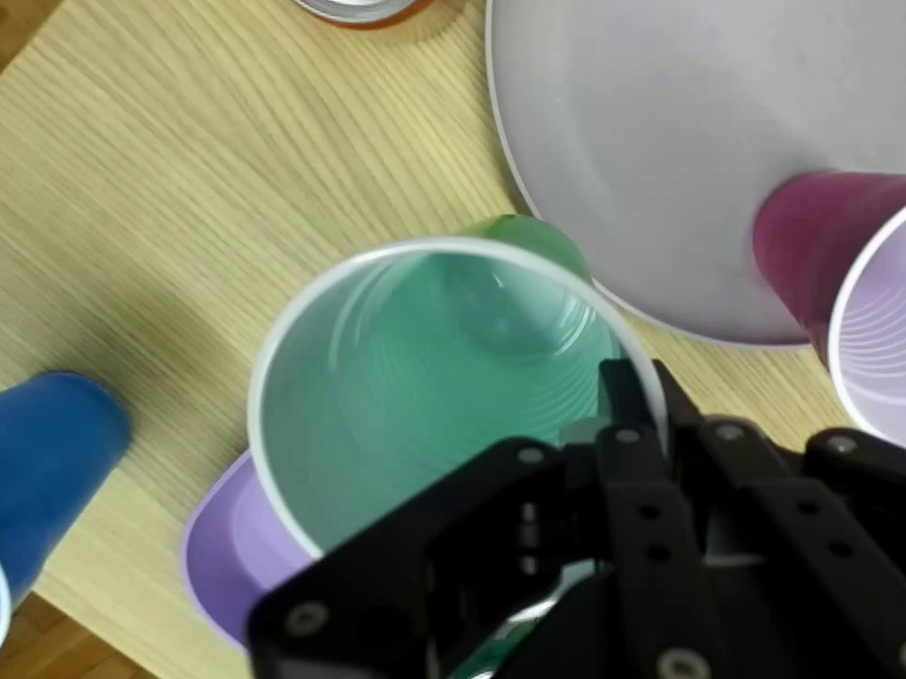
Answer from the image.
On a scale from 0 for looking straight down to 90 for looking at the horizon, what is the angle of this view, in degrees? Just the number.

21

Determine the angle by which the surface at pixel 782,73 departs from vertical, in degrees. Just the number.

90

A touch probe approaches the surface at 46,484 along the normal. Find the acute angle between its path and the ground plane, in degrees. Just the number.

11

